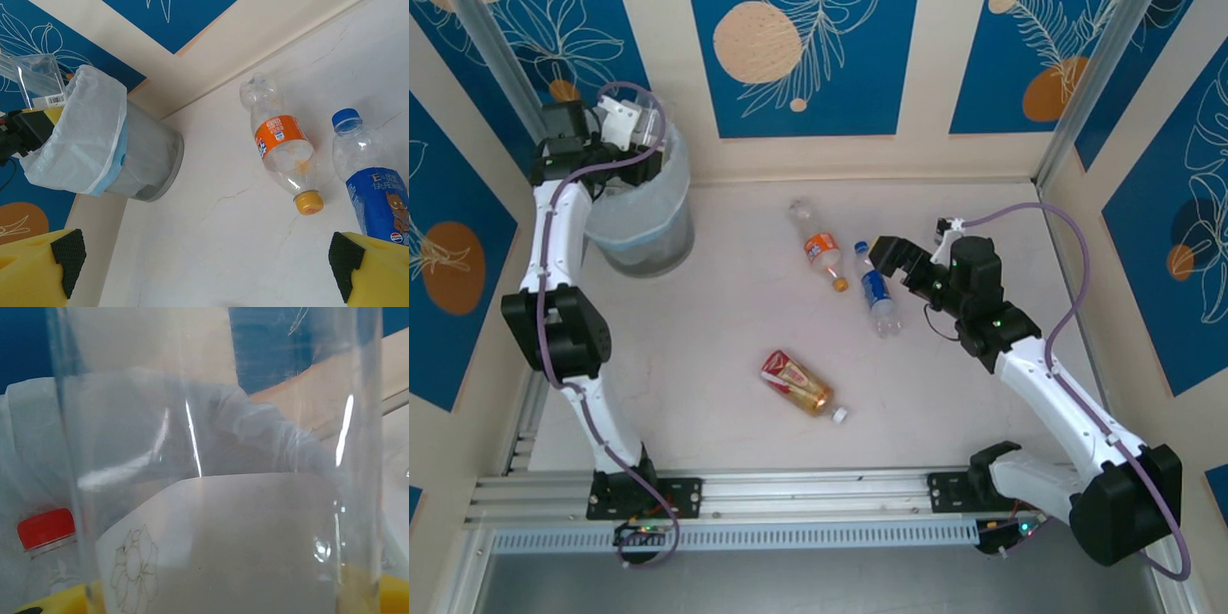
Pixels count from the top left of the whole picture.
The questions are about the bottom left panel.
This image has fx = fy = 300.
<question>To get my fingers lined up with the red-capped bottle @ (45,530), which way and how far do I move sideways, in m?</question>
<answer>left: 0.129 metres</answer>
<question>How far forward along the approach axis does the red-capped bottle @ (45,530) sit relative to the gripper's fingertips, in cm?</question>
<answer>~8.5 centimetres</answer>
